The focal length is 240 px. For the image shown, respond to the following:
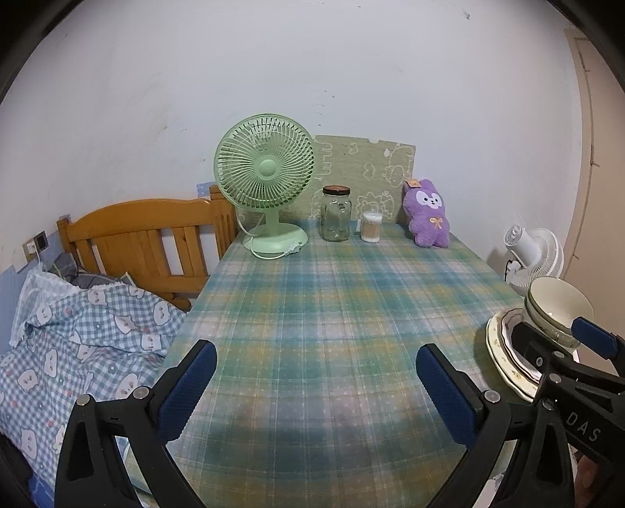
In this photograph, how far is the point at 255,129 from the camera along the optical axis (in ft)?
1.320

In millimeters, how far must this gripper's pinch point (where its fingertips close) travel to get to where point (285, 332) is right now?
231

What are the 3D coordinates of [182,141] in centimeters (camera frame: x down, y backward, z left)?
(-41.4, -59.1, 41.9)

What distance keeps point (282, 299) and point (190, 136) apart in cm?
59.8

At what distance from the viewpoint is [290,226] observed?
678 millimetres

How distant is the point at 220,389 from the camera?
255 mm

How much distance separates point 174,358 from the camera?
0.287 meters

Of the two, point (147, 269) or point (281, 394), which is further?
point (147, 269)

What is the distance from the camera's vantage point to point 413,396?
0.250 m

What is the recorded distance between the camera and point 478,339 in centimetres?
32.1

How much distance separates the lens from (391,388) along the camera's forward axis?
26.4 centimetres

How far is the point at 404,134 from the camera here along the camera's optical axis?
61.5cm

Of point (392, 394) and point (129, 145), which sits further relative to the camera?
point (129, 145)

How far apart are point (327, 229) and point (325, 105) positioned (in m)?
0.374

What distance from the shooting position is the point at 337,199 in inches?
23.11

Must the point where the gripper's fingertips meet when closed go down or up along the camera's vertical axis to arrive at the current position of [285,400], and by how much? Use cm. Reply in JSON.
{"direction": "down", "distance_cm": 11.3}

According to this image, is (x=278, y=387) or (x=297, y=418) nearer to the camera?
(x=297, y=418)

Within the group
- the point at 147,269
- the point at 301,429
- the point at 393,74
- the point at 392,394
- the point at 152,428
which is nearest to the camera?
the point at 152,428

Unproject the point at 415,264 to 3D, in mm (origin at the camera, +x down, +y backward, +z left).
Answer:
(-19, -542, -240)

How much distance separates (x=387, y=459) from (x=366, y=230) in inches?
21.69

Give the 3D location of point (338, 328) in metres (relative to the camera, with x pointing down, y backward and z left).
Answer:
(0.086, -0.359, -0.036)

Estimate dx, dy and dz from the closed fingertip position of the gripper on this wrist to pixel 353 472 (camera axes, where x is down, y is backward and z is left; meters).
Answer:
(0.161, -0.043, -0.038)

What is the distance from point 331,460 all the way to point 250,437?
0.288 feet

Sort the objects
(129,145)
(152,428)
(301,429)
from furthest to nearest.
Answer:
(129,145) > (301,429) > (152,428)

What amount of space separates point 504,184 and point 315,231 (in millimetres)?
778

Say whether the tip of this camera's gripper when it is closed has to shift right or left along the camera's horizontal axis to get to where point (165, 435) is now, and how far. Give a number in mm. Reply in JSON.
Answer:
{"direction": "left", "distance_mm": 49}

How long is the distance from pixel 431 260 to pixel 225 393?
1.785 feet
